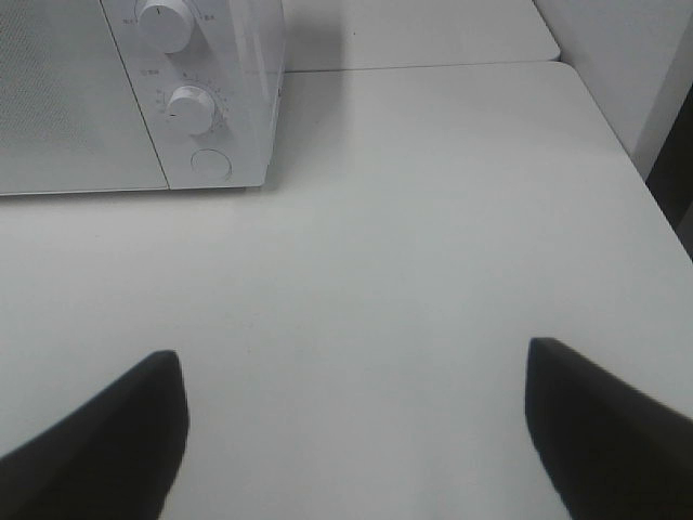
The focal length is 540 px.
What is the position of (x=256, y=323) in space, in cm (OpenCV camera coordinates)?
(-6.9, 6.3, 41.3)

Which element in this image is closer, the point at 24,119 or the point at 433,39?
the point at 24,119

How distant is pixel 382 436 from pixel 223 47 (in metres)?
0.31

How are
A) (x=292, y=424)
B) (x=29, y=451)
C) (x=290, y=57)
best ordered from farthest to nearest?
(x=290, y=57) > (x=292, y=424) > (x=29, y=451)

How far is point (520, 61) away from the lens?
68.8cm

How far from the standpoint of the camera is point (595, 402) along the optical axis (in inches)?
3.67

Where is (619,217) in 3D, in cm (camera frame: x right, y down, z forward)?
(24.7, -2.2, 49.4)

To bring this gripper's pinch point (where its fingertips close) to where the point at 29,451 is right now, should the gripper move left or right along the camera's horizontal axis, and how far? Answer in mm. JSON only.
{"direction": "left", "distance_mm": 51}

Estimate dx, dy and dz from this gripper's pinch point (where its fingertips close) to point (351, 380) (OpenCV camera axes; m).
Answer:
(-0.002, 0.058, 0.263)

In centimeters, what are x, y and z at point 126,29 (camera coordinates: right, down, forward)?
(-16.5, -15.8, 40.9)

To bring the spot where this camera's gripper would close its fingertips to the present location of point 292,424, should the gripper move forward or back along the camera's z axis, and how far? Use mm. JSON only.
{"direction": "forward", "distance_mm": 241}

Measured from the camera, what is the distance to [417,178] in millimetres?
533

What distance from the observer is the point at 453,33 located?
74.0 centimetres

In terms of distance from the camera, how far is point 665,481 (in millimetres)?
74

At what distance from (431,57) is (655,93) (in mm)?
284

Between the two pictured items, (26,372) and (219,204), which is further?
(219,204)

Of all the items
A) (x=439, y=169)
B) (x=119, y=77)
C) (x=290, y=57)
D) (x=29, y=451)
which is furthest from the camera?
(x=290, y=57)

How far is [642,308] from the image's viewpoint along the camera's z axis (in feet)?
1.40

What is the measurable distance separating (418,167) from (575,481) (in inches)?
18.11

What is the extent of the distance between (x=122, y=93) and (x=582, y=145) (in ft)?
1.46

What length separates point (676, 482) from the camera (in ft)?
0.23

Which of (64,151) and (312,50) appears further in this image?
(312,50)

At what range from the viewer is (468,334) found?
406mm

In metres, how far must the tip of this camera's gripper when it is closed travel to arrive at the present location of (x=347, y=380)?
0.27

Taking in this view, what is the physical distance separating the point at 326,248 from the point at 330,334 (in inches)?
3.49

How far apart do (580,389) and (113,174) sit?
19.55 inches

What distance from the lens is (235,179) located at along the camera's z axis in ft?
1.69
